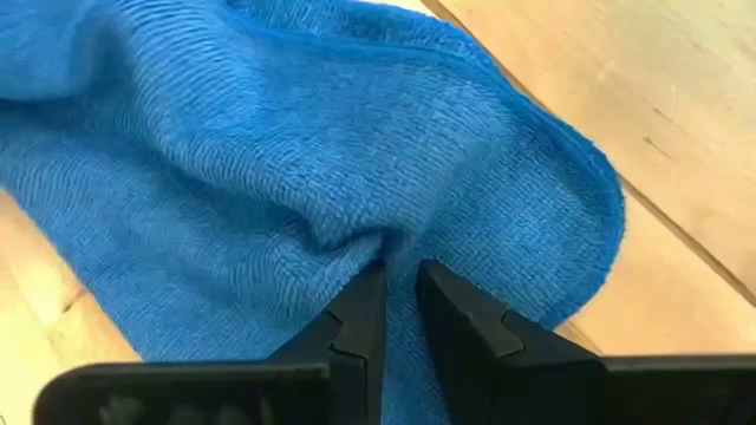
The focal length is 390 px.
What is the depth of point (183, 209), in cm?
11.7
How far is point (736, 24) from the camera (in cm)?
9.4
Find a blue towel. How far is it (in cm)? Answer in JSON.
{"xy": [390, 250], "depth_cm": 10.2}
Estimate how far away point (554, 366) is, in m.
0.048
